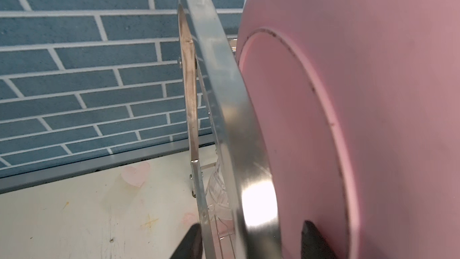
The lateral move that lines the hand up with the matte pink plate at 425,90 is 4 centimetres right.
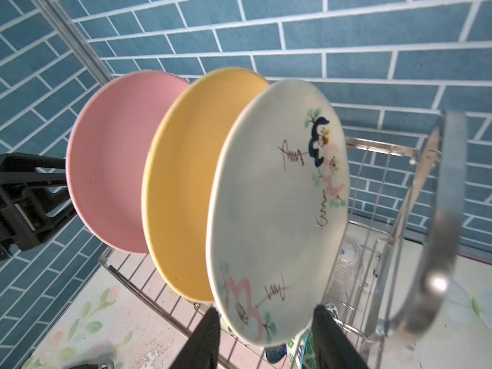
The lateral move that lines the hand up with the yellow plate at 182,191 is 6 centimetres left.
